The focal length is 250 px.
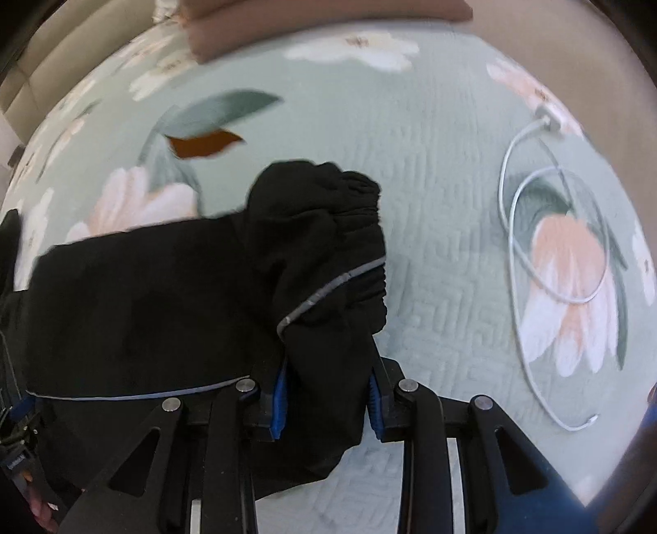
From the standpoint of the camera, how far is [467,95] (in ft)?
0.752

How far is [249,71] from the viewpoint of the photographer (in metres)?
0.257

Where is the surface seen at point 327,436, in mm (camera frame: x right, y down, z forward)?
(0, 70, 93)

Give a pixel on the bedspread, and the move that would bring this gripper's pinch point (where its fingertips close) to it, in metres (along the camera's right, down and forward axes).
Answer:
(431, 143), offset (0.098, -0.160, 0.074)

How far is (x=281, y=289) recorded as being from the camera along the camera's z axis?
0.098 metres

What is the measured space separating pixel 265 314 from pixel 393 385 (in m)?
0.088

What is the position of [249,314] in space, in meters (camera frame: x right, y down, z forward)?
(-0.045, 0.023, 0.142)

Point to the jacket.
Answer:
[136,296]

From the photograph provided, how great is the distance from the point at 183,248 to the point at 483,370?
22.9 cm

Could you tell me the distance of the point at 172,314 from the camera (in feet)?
0.453

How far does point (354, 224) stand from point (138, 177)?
0.269 metres

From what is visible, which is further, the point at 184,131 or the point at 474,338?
the point at 184,131

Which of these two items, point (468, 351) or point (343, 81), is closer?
point (468, 351)

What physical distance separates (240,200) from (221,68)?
0.285 m

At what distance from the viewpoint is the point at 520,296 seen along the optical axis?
6.36 inches

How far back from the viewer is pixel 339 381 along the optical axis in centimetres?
8.8

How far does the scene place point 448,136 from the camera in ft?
0.678

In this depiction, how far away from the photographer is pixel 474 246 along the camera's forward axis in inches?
6.88

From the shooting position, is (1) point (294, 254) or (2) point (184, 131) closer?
(1) point (294, 254)

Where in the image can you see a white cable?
[529,246]
